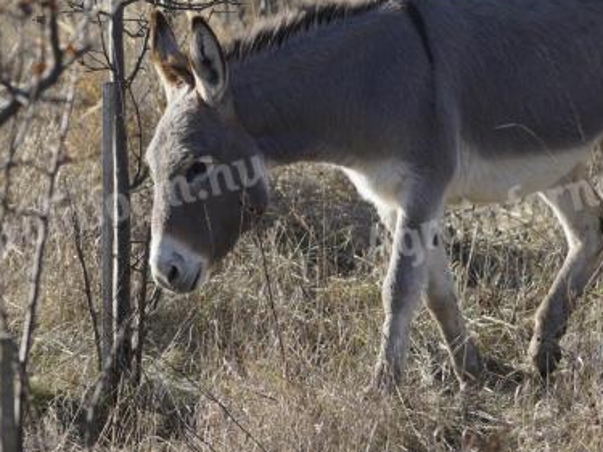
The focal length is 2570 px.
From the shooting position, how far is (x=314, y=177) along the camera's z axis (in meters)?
13.5

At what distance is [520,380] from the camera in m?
10.1

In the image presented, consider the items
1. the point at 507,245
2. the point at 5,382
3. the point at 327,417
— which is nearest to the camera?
the point at 5,382

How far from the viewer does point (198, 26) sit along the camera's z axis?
8316 mm

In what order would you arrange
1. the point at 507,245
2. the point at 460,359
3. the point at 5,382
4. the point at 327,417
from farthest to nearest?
the point at 507,245
the point at 460,359
the point at 327,417
the point at 5,382

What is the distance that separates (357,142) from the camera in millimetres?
9236

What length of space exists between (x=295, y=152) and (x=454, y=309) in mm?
1164

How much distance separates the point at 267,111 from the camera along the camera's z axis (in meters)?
9.05

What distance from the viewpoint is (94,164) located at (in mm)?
13127

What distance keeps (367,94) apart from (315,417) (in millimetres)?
1291

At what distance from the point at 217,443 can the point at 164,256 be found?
696 mm

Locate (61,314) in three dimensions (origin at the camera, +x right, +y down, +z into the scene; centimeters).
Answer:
(-104, 38, 1111)

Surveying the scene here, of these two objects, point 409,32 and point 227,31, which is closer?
point 409,32

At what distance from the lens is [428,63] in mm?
9399

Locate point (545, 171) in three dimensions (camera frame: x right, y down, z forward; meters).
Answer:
(0.97, -0.22, 10.15)

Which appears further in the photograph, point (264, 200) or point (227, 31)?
point (227, 31)

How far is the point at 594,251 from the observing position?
10899 millimetres

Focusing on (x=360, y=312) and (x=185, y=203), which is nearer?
(x=185, y=203)

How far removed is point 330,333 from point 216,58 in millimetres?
2190

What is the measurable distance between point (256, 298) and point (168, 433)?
182 cm

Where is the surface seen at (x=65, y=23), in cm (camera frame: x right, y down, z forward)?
(-125, -107, 1351)

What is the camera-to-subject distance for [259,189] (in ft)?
29.7

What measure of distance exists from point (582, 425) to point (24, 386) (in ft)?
8.76
